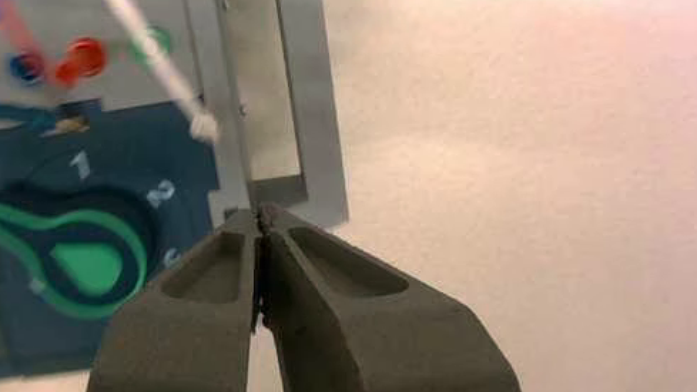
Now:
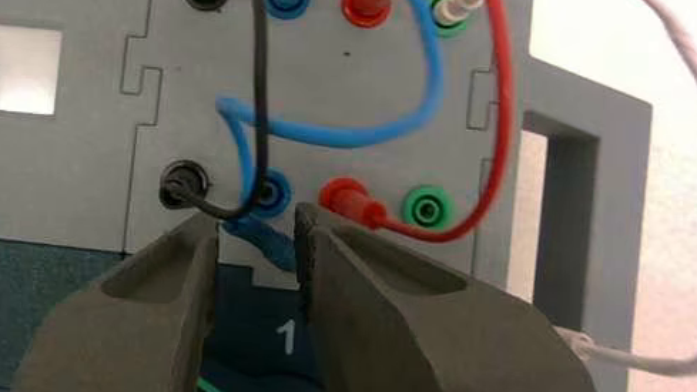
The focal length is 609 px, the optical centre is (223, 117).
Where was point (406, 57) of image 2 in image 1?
out of view
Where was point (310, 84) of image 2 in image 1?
out of view
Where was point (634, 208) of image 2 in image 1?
[313, 1]
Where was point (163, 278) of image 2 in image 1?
on the gripper
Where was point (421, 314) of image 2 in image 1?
on the gripper
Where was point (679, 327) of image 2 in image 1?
[468, 64]
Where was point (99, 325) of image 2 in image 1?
on the gripper
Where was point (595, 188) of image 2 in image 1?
out of view
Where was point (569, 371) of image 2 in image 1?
on the gripper
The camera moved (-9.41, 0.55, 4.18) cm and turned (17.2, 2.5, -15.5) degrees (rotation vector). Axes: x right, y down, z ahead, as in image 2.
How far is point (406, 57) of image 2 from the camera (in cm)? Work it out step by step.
Same point in image 1: out of view, so can't triangulate
Depth by eye ≈ 17.4 cm
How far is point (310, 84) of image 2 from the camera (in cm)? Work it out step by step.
Same point in image 1: out of view, so can't triangulate
Depth by eye ≈ 17.5 cm
